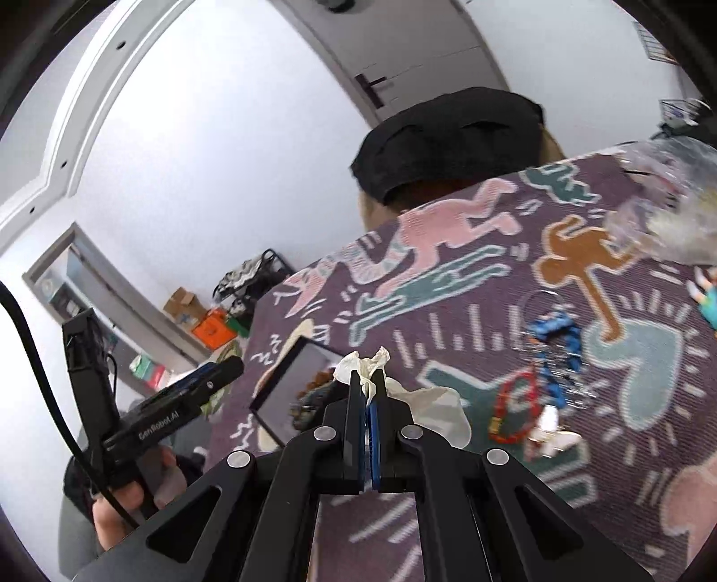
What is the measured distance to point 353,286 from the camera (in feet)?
1.479

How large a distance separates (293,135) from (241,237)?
2.763 ft

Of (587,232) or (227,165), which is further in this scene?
(227,165)

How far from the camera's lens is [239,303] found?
2.014 m

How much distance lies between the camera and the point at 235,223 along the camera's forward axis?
1.753 meters

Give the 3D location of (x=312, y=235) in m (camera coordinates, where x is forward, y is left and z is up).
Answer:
(1.838, 0.351, 0.500)

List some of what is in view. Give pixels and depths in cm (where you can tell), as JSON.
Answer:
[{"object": "red bracelet", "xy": [511, 408]}, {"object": "white cloth pouch", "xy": [430, 403]}, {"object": "box", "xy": [287, 385], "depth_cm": 32.3}]

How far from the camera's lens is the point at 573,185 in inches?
11.81

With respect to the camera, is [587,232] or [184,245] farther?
[184,245]

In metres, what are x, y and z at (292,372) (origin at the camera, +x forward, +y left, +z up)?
(0.327, 0.087, -0.079)

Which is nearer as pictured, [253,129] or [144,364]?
[253,129]

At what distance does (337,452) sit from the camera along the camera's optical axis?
7.3 centimetres

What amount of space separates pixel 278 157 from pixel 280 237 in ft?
1.903

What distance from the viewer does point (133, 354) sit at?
266.0cm

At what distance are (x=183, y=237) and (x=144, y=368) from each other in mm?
2112

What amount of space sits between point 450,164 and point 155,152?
1.981m

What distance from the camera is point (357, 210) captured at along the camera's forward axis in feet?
5.602

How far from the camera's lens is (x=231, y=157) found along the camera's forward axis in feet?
4.655
